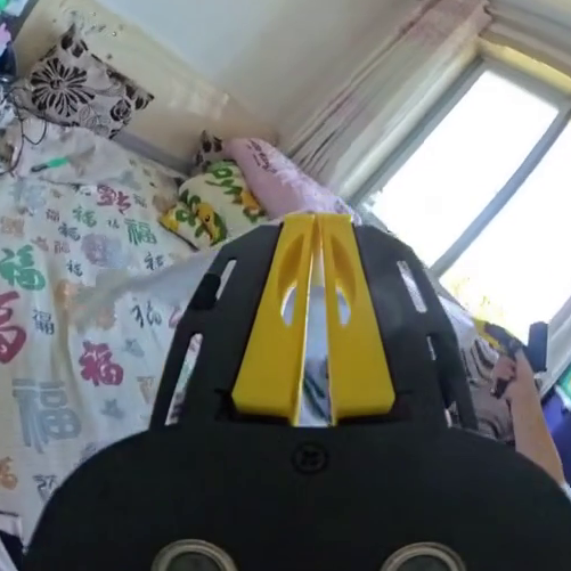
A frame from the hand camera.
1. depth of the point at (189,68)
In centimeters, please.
182.0cm.
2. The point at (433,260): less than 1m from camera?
Nope.
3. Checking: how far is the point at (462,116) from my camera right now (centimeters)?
197.4cm.
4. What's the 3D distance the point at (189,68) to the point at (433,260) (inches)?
85.7in.
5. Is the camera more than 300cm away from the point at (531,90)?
Nope.
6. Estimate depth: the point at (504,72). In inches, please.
68.4in.
